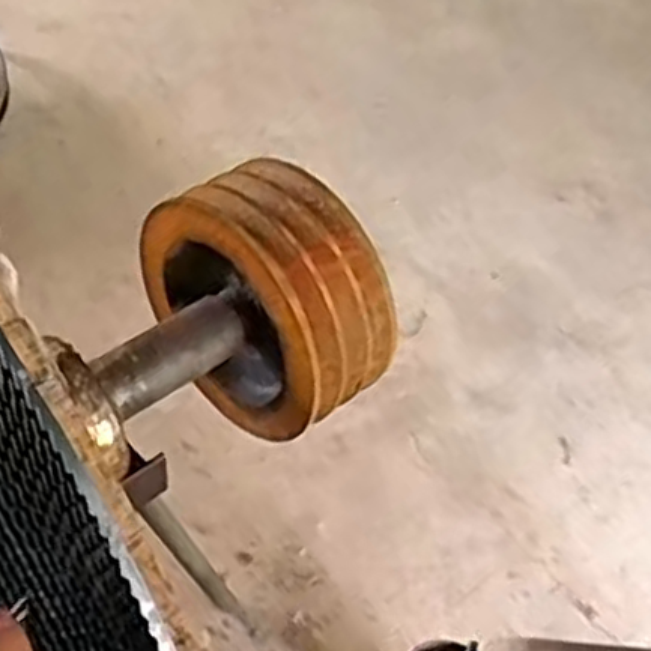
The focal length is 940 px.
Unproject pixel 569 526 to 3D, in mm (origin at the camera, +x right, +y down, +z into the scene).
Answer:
(273, 226, 1093)

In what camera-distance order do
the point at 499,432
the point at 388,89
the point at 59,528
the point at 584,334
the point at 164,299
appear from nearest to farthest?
the point at 59,528 < the point at 164,299 < the point at 499,432 < the point at 584,334 < the point at 388,89

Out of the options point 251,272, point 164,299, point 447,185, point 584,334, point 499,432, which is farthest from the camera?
point 447,185

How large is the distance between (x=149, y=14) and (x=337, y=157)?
0.543 metres

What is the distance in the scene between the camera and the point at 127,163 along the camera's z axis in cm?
147.3

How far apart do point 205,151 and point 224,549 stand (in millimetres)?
731

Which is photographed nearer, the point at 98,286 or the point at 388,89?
the point at 98,286

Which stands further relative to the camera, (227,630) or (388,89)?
(388,89)

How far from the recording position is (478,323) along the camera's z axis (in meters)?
1.312

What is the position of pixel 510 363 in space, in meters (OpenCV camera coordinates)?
(0.242, 0.049, 1.263)

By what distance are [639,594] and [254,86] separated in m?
1.029

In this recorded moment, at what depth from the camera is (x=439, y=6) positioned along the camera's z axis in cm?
192.9

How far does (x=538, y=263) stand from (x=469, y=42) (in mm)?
671

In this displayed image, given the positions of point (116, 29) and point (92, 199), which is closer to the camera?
point (92, 199)

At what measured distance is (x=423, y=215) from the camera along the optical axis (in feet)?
4.761

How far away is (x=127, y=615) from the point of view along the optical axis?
32.5 centimetres

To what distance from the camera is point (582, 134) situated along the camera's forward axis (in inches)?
66.06

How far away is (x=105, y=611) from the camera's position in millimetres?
322

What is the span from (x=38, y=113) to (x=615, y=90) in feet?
3.458

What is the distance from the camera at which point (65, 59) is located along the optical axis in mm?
1612

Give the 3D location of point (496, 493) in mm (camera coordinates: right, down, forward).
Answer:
(195, 193, 1105)

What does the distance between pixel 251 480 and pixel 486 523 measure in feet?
0.876

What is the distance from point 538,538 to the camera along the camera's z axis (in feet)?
3.530
